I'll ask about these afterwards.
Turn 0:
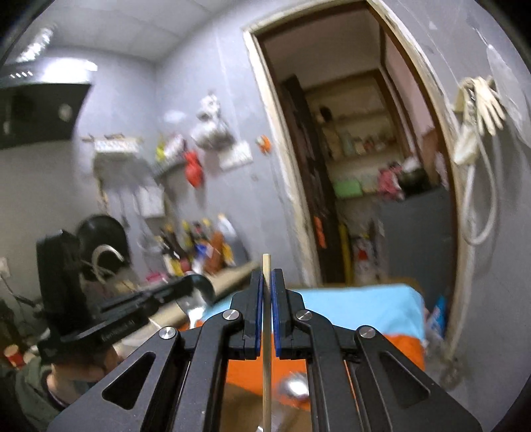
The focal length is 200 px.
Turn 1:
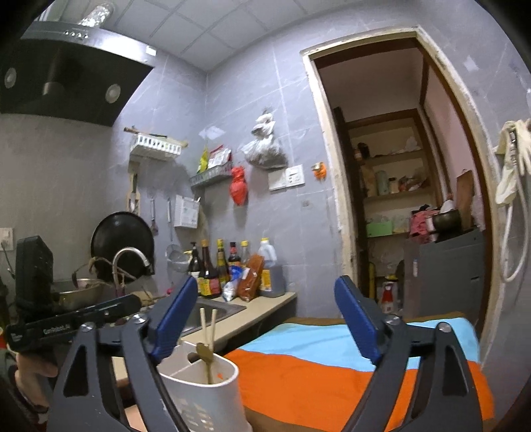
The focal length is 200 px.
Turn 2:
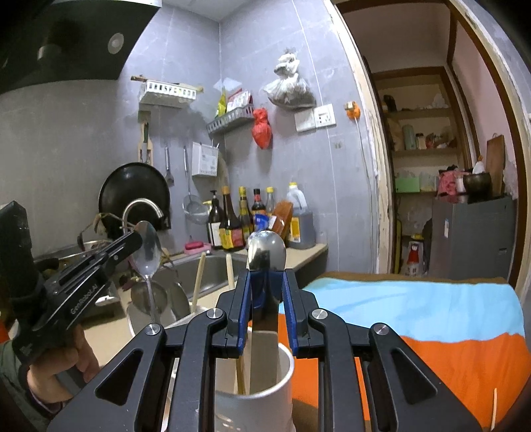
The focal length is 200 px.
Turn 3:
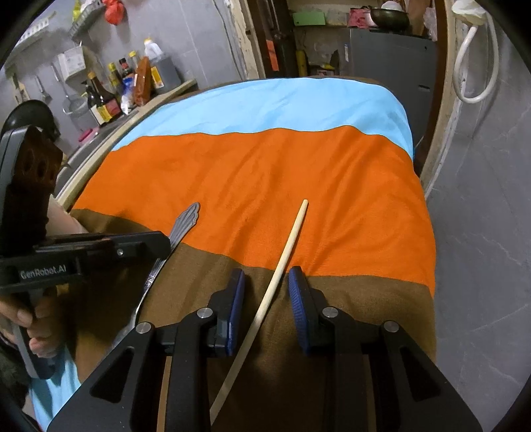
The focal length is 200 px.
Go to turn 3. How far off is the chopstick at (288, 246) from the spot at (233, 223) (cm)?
Approximately 4.6cm.
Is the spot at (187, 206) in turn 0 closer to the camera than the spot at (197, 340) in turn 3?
No.
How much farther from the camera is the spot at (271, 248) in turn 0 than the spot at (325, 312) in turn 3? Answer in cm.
82.2cm.
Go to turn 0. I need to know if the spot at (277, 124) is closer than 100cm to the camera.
Yes.
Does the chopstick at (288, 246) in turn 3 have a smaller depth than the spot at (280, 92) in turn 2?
Yes.
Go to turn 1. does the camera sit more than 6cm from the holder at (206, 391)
Yes.
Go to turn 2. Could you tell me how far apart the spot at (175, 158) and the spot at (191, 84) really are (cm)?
Approximately 44.3cm.
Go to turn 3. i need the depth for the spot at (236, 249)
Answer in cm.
Approximately 13.5cm.
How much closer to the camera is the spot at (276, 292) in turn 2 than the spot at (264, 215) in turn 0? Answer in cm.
77.6cm.
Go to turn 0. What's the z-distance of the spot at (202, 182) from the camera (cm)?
Approximately 101.9cm.
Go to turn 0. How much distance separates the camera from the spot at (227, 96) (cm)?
Approximately 85.7cm.
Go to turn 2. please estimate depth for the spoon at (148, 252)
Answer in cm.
Approximately 18.9cm.
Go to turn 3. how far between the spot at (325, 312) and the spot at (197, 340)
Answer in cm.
Approximately 5.3cm.
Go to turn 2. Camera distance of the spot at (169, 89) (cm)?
Approximately 65.5cm.
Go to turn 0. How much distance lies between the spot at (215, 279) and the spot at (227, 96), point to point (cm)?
Approximately 85.6cm.
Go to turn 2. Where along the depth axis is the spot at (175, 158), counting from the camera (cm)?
Approximately 84.0cm.
